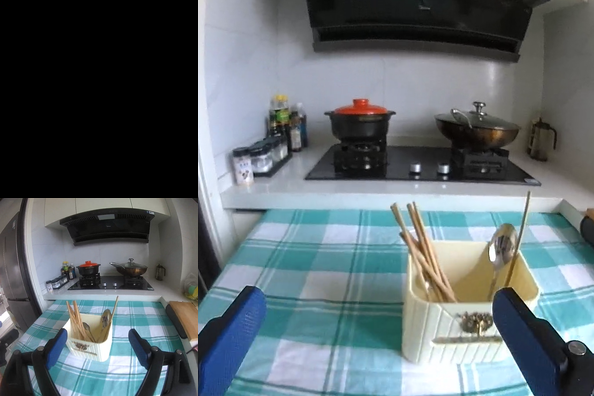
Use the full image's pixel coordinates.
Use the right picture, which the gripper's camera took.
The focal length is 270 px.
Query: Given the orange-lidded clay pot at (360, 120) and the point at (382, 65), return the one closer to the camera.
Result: The orange-lidded clay pot at (360, 120)
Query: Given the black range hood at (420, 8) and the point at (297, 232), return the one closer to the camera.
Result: The point at (297, 232)
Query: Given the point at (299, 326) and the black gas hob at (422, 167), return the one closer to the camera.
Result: The point at (299, 326)
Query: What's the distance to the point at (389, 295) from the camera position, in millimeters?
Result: 445 mm
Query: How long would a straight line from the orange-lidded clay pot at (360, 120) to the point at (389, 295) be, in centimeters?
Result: 60 cm
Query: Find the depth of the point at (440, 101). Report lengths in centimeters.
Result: 117 cm
